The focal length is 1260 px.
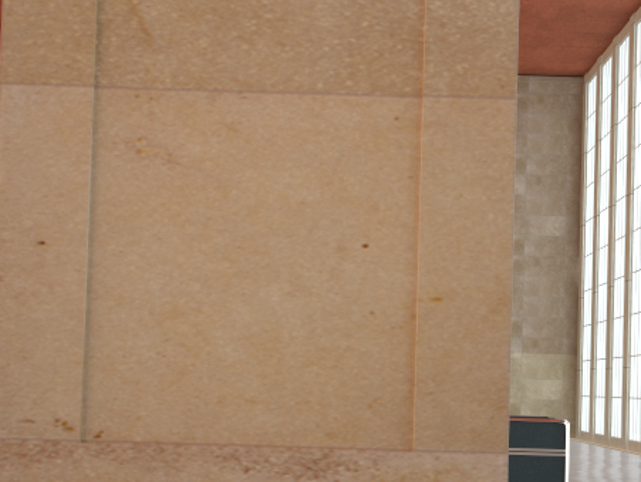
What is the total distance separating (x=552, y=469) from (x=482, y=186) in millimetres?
6638

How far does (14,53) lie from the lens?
748cm

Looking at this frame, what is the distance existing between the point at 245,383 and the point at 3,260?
157cm

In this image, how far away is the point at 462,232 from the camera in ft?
24.0

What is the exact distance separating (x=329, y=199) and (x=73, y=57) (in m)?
1.71

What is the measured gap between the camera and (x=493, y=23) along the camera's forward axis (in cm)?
746

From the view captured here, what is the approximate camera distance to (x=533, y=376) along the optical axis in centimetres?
6074

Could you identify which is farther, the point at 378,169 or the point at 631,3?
the point at 631,3

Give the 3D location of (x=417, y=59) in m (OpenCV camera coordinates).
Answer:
(0.57, -1.06, 7.47)

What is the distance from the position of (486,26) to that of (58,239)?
110 inches

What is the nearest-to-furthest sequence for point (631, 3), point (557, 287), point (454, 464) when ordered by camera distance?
point (454, 464) < point (631, 3) < point (557, 287)

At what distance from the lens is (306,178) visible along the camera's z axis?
7.40 metres

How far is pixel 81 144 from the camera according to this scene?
7412 mm

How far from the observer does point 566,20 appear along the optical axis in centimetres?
5316

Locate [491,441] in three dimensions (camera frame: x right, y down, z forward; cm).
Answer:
(98, 116, 718)

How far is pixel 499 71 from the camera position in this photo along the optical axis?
7428 mm

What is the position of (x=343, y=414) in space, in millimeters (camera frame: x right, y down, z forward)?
(132, 1005, 7238)

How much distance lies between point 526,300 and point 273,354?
180ft

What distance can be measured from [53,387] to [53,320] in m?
0.39

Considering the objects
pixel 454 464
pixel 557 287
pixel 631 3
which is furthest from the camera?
pixel 557 287

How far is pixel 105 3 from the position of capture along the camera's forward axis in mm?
7540

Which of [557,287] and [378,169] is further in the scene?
[557,287]

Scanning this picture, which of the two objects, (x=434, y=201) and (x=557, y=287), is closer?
(x=434, y=201)
